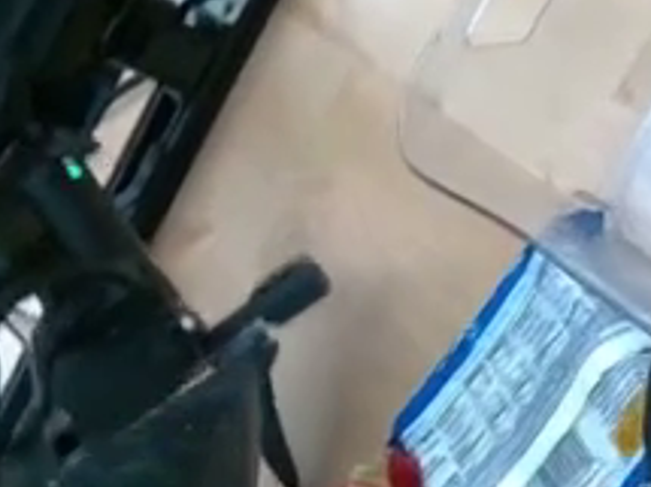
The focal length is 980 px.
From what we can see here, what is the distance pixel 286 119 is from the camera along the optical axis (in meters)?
0.61

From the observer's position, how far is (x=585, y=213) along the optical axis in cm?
39.1

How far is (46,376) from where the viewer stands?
1.432ft

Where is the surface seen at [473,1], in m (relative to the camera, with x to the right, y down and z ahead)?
(0.076, -0.124, 0.498)

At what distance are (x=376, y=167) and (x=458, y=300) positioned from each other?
10.8 centimetres

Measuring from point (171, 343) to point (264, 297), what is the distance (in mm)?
49

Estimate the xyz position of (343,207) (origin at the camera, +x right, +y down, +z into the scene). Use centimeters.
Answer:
(1.0, -2.0, 53.9)

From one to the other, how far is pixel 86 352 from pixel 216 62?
298mm

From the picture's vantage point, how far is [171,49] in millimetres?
657

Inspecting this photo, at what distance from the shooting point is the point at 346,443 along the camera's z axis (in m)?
0.48

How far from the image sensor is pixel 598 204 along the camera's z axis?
0.40m

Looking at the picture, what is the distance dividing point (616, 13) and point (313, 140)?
0.21 m

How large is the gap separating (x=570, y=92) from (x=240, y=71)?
0.31 metres

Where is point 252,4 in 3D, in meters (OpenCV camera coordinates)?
(-0.049, -0.162, 0.661)

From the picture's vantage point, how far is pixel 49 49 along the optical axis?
1.917ft

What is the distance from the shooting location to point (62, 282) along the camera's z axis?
439mm

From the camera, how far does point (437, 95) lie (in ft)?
1.64

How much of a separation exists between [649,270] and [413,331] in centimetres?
13.1
